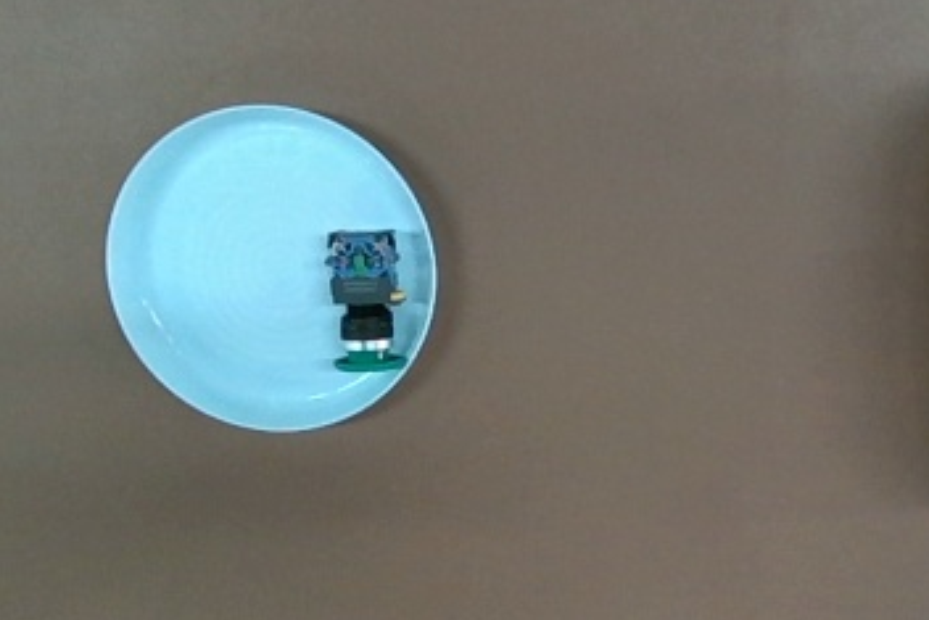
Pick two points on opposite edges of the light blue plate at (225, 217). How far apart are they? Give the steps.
Real size ≈ 18.4 cm
Edges: (270, 106), (270, 431)
Size in pixels = 431 − 106 = 325 px
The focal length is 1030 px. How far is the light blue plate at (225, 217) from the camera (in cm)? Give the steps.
Distance = focal length × real size ÷ size in pixels = 1030 × 18.4 ÷ 325 = 58.3 cm
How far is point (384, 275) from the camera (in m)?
0.561
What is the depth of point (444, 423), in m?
0.609
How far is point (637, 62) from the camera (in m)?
0.563
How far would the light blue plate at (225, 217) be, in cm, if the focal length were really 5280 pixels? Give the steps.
Distance = focal length × real size ÷ size in pixels = 5280 × 18.4 ÷ 325 = 298.9 cm
